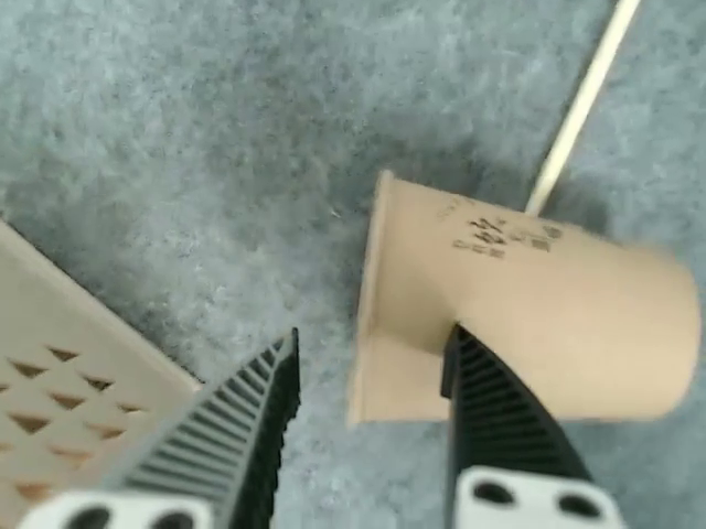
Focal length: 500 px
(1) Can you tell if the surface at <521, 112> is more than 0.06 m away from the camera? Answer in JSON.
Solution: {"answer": true}
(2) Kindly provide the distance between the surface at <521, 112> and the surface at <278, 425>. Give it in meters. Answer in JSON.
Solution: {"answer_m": 0.116}
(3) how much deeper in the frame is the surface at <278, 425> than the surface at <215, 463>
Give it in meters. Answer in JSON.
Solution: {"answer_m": 0.022}
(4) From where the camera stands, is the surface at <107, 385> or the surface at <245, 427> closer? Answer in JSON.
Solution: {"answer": "surface at <245, 427>"}
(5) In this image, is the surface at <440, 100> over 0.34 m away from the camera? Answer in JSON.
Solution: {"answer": false}
